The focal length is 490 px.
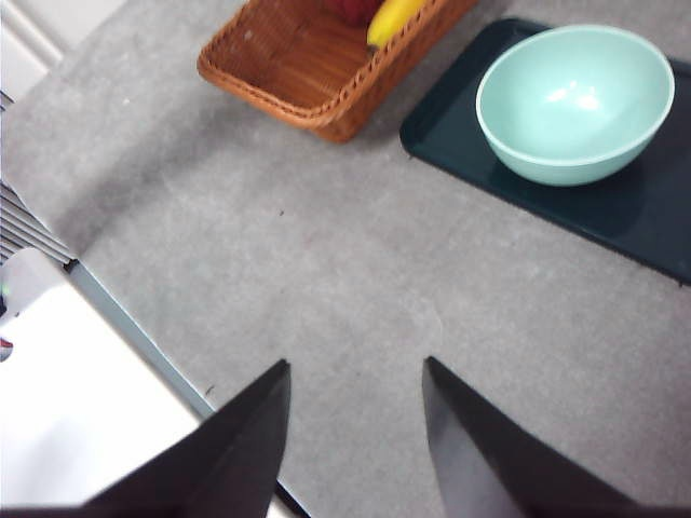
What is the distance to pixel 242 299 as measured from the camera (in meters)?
0.398

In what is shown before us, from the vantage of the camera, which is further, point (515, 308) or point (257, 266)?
point (257, 266)

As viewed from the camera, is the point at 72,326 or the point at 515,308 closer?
the point at 515,308

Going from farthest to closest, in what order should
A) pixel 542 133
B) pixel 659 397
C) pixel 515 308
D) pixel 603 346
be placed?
pixel 542 133
pixel 515 308
pixel 603 346
pixel 659 397

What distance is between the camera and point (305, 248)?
0.402m

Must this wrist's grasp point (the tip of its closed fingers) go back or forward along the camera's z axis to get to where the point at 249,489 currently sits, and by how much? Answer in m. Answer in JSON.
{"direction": "back", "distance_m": 0.033}

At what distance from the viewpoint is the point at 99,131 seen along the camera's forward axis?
0.567 metres

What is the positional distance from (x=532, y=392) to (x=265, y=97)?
1.001ft

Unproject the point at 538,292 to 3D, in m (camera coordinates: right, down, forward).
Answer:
(0.123, 0.024, 0.327)

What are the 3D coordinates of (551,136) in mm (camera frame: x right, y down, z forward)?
(152, -94, 377)

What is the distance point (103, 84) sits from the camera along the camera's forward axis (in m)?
0.610

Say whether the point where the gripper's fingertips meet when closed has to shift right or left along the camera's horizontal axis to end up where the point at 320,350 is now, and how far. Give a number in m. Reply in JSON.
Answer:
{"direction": "left", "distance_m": 0.026}

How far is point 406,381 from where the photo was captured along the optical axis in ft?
1.071

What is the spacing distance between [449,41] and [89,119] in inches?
16.80

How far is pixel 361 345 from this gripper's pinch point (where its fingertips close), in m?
0.227

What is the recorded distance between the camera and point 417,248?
0.370 meters

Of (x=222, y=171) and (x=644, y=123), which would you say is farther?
(x=222, y=171)

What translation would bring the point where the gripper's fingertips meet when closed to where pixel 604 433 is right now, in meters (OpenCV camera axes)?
(0.141, 0.071, 0.156)

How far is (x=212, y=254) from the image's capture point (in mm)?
430

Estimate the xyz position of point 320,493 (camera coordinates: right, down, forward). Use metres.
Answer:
(-0.022, 0.151, 0.311)

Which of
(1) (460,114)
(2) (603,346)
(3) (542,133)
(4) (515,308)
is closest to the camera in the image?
(2) (603,346)

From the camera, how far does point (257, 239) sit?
0.422 meters

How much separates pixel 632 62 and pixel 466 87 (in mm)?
130

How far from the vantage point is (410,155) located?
1.356 ft

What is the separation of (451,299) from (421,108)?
18.2 cm

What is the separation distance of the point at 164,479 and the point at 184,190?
440mm

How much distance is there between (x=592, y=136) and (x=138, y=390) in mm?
402
